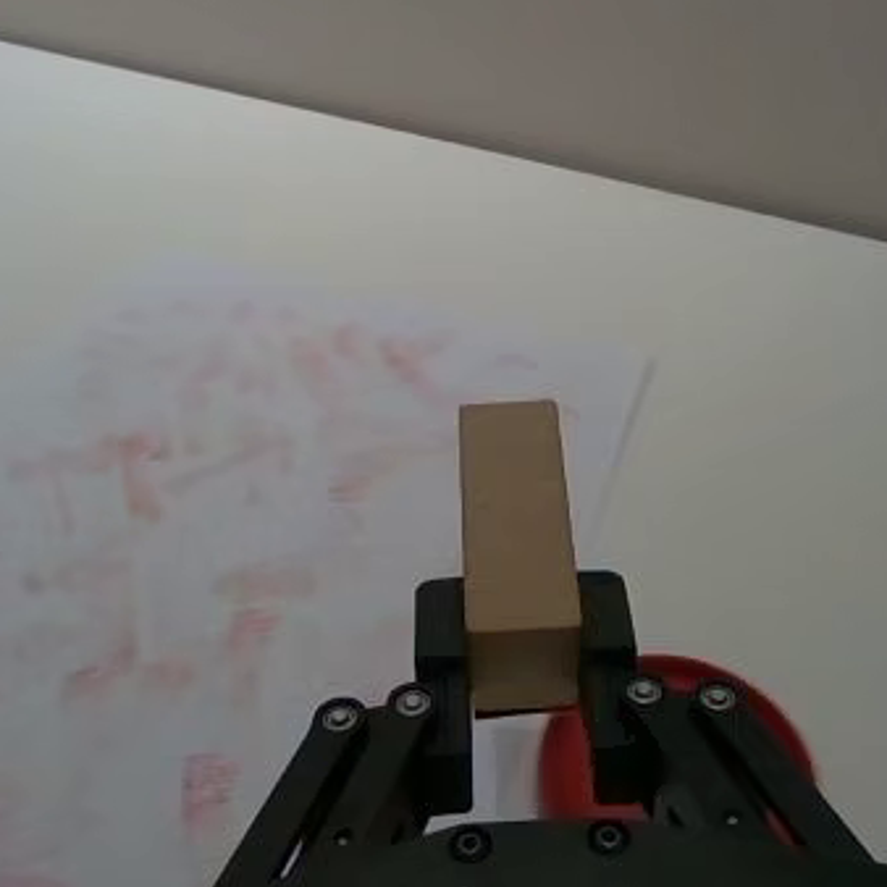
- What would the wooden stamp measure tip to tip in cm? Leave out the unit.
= 5.1
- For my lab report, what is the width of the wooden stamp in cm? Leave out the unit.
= 1.7
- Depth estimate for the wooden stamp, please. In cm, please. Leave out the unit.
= 16.1
